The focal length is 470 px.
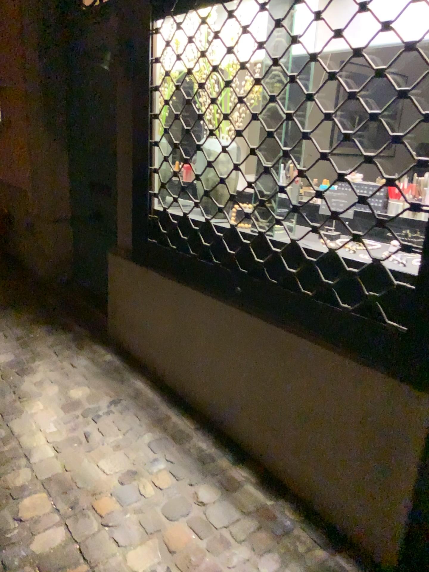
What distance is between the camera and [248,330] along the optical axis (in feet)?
6.34

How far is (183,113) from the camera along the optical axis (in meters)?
2.15

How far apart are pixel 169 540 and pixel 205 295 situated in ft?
3.20

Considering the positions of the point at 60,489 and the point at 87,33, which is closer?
the point at 60,489

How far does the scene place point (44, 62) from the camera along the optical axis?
324cm

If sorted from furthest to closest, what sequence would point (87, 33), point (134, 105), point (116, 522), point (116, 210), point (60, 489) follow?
point (87, 33)
point (116, 210)
point (134, 105)
point (60, 489)
point (116, 522)

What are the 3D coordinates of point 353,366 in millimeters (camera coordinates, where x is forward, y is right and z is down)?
(1555, 457, 284)

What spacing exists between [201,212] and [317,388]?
3.05ft

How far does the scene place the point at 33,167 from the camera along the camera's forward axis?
140 inches

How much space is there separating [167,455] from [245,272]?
0.82 meters

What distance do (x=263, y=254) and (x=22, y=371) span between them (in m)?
1.45

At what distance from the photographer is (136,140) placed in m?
2.49

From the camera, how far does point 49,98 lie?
3.30 meters

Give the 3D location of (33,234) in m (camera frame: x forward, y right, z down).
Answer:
(3.74, -1.42, -0.36)

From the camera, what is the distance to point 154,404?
229cm

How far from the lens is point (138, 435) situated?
6.75ft

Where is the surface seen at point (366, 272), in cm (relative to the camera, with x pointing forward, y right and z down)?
(150, 48, -2)

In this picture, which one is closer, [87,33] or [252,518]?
[252,518]

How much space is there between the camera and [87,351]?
2.71 metres

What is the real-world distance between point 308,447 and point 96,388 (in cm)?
112

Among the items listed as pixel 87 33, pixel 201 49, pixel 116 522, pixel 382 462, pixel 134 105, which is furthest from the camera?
pixel 87 33

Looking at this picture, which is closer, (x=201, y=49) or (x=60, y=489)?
(x=60, y=489)

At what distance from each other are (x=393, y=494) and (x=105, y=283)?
2.31 m
